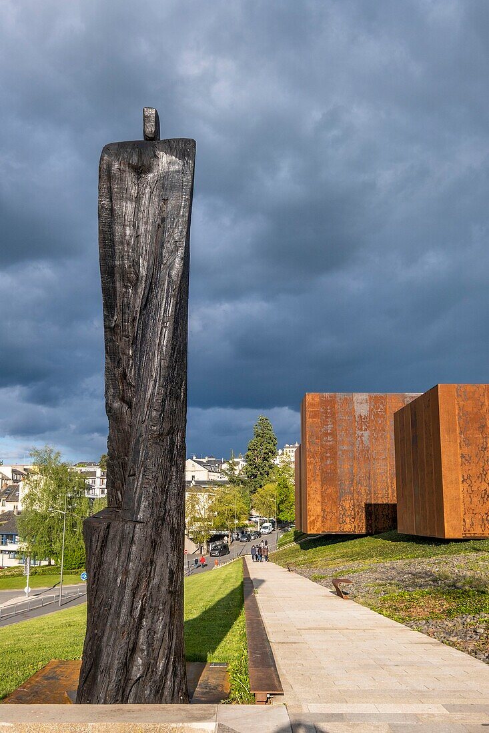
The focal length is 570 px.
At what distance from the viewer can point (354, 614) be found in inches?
489

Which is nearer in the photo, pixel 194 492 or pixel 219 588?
pixel 219 588

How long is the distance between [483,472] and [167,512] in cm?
1744

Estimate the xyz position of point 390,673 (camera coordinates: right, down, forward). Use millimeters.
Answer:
(1782, 3746, 6918)

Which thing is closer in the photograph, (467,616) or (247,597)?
(467,616)

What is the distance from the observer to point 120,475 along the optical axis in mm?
5234

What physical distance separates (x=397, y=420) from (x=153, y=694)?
22376 mm

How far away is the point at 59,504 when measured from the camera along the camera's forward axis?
4956 cm

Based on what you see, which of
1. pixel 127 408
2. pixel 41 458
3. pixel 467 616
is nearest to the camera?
pixel 127 408

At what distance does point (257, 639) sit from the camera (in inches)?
298

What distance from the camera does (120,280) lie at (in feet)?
17.6

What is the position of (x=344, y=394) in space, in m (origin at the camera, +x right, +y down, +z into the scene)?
(5.61, 1.59, 31.80)

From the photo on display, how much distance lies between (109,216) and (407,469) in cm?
2105

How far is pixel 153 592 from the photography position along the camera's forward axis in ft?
15.1

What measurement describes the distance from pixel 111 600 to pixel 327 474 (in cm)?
2721

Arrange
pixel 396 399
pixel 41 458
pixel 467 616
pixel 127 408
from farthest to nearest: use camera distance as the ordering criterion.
pixel 41 458 > pixel 396 399 > pixel 467 616 > pixel 127 408

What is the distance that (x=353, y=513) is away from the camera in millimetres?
30578

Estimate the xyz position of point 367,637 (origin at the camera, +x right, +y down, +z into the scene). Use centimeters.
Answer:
(208, 457, 957)

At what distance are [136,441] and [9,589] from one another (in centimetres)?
4891

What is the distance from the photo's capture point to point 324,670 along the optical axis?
23.6 ft

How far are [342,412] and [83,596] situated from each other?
20.7 metres

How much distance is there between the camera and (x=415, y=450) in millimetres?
22688

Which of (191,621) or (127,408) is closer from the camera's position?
(127,408)
